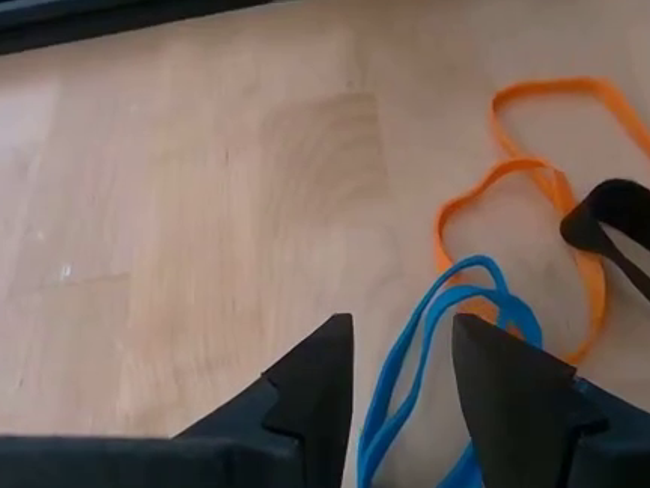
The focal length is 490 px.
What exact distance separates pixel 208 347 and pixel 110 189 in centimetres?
8.3

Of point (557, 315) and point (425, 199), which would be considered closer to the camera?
point (557, 315)

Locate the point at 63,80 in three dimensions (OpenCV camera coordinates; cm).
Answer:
(-12.0, -7.6, 23.7)

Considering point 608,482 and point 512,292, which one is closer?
point 608,482

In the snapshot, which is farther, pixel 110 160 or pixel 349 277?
pixel 110 160

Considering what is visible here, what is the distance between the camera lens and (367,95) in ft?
0.635

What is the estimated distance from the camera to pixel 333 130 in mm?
189

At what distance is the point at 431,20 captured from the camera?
205 millimetres

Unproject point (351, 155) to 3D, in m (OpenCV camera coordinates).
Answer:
(0.010, -0.033, 0.181)

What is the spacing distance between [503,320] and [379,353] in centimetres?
3.8

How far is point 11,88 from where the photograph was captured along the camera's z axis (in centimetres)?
24.2

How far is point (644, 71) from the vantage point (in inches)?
6.72

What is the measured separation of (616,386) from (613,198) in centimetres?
5.2

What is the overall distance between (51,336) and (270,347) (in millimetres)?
79

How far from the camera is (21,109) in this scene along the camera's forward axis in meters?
0.234

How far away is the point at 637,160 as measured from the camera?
0.155m

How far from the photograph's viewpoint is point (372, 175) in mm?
175

